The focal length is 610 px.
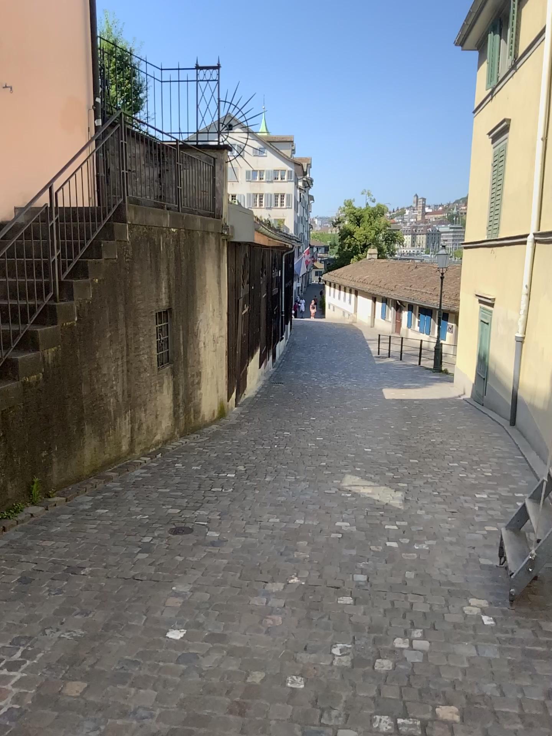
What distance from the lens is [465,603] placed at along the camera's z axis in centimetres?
326

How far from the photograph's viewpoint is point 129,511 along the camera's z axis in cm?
476

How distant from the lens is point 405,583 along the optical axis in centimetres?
349

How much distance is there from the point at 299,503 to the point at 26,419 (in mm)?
2251

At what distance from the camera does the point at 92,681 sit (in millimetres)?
2504

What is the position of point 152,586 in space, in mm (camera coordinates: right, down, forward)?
(-693, 1226, 3408)

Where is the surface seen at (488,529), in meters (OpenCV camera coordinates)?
(1.54, 1.19, 4.47)

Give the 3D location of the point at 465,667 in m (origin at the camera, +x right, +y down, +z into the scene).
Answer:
(0.81, 1.30, 2.65)

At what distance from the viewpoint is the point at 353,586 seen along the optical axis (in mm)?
3441

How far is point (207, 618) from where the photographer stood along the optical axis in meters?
3.05

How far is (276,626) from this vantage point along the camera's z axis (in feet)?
9.74

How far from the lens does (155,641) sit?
2822mm

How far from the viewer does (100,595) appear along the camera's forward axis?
3.29 meters

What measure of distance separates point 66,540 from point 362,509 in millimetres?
2215

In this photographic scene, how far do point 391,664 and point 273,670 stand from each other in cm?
51
